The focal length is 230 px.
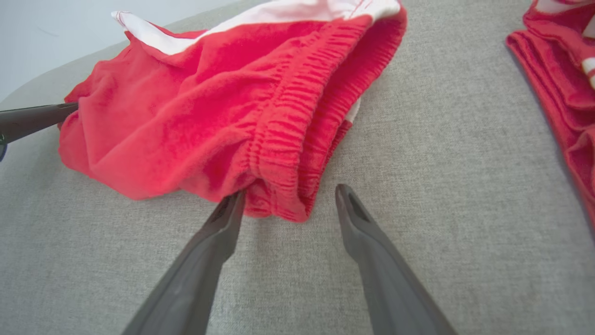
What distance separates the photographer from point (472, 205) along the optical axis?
0.103m

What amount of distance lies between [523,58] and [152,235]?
0.800ft

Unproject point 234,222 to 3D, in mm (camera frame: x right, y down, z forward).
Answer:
(-24, 21, 86)

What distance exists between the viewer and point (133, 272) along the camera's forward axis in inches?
5.33

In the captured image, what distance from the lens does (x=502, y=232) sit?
96 mm

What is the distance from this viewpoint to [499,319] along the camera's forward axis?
0.087 m

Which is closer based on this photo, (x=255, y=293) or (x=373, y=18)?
(x=373, y=18)

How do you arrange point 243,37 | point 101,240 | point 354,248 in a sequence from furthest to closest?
point 101,240
point 243,37
point 354,248

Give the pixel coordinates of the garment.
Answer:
(209, 117)

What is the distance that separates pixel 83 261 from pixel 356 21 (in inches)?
8.55

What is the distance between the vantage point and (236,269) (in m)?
0.119

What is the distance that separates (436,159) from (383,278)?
77 millimetres

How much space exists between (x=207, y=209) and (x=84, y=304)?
4.00 inches

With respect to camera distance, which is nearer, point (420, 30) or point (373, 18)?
point (373, 18)

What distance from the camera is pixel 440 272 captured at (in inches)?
3.82

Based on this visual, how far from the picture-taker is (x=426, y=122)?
0.125 m

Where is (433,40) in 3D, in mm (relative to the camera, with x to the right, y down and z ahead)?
(93, -86, 153)

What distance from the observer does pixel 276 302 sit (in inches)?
4.31
